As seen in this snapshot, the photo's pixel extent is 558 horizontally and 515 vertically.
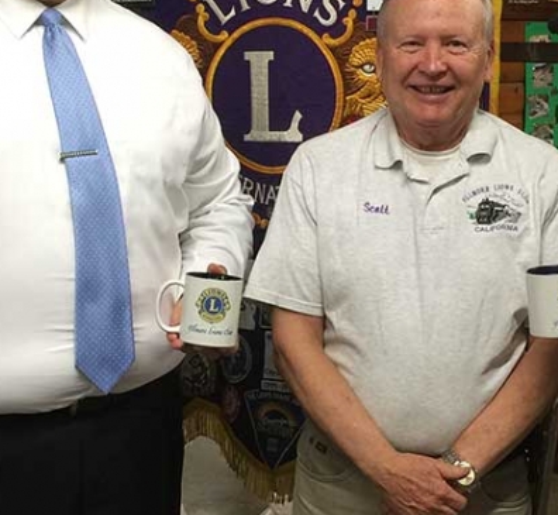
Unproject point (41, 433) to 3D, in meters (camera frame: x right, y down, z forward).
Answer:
(-0.34, 0.25, 1.79)

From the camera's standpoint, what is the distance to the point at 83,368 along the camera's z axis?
1.77 metres

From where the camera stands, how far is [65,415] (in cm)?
181

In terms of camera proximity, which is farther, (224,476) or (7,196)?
(224,476)

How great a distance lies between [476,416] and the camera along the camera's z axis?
187cm

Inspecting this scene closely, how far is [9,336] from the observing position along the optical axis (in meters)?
1.75

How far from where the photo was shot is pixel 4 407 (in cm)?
176

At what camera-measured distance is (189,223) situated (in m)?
2.07

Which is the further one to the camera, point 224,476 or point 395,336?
point 224,476

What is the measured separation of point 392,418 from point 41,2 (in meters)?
0.80

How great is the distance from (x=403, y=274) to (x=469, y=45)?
1.16ft

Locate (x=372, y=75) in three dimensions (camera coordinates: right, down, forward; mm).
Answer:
(195, -377, 2608)

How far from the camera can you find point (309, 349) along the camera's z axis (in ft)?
6.26

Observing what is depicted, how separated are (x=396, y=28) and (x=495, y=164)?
0.25m

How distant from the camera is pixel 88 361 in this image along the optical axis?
1.77m

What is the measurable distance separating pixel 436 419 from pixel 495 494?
18 centimetres

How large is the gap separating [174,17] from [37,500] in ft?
3.95

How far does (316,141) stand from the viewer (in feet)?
6.54

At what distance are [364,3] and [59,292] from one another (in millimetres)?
1117

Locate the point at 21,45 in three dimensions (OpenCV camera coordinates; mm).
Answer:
(-365, -300, 1809)

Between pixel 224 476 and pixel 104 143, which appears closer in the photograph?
pixel 104 143
